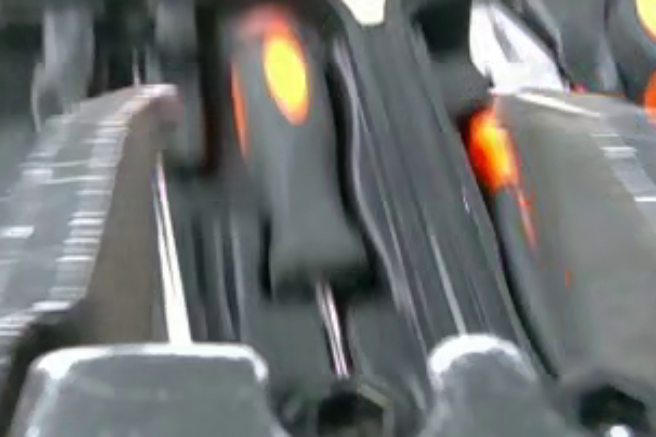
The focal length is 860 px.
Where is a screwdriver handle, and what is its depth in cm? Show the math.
Position in the image: (284, 130)
Opposite edges: (246, 161), (334, 141)
Size in pixels = √((334 − 246)² + (161 − 141)²) = 90 px
Actual size ≈ 2.3 cm
Depth = focal length × actual size ÷ size in pixels = 860 × 2.3 ÷ 90 = 22.0 cm
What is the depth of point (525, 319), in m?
0.176
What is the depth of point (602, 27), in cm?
24.8
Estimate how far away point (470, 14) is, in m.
0.258
